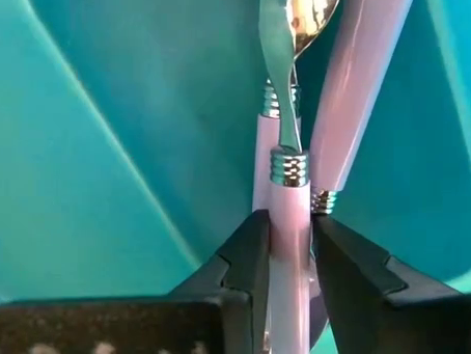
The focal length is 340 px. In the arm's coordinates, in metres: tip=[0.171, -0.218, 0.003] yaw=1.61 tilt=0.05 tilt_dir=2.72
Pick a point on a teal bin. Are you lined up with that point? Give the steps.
Teal bin: at (84, 136)
Where the gripper would land: (299, 223)
Offset right in the picture ≈ -0.072 m
Offset up in the picture ≈ 0.026 m
Picture right, in the arm's axes = (cos(yaw), sin(yaw)) = (cos(1.61), sin(1.61)) = (-0.039, 0.999)
Picture up, in the arm's axes = (-sin(yaw), cos(yaw)) = (-0.999, -0.039)
Move = offset right · picture right + offset up · picture up = -0.072 · (-0.039, 0.999) + 0.026 · (-0.999, -0.039) = (-0.023, -0.073) m
Goal = tip + move = (0.171, -0.218) + (-0.023, -0.073) = (0.148, -0.291) m
Distance to move = √((-0.023)² + (-0.073)²) = 0.077 m
Lined up (within 0.02 m)? 0.077 ≥ 0.02, so no
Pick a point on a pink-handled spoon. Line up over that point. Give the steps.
Pink-handled spoon: at (285, 205)
Where the gripper would land: (299, 223)
Offset right in the picture ≈ -0.006 m
Offset up in the picture ≈ 0.011 m
Picture right, in the arm's axes = (cos(yaw), sin(yaw)) = (cos(1.61), sin(1.61)) = (-0.039, 0.999)
Picture up, in the arm's axes = (-sin(yaw), cos(yaw)) = (-0.999, -0.039)
Move = offset right · picture right + offset up · picture up = -0.006 · (-0.039, 0.999) + 0.011 · (-0.999, -0.039) = (-0.011, -0.006) m
Goal = tip + move = (0.171, -0.218) + (-0.011, -0.006) = (0.160, -0.224) m
Distance to move = √((-0.011)² + (-0.006)²) = 0.013 m
Lined up before the move (within 0.02 m)? 0.013 < 0.02, so yes
